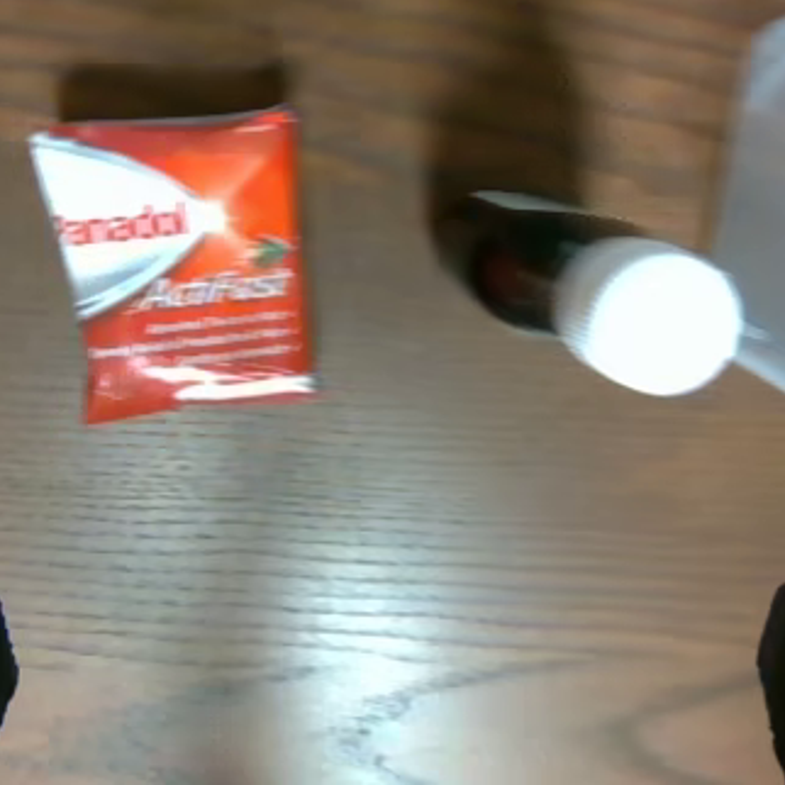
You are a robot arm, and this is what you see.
Is the width of the white cap @ (649, 323) larger than 70 millimetres?
A) No B) Yes
A
Assuming the camera doesn't move, which way should the bottle be pushed sideways so it sits in the horizontal centre of the image?
A) left B) right
A
Toward the white cap @ (649, 323), how far does the bottle @ (564, 271) need to go in each camera direction: left/right, up/down, forward/back?
14 millimetres to the right, 11 millimetres down, 12 millimetres back
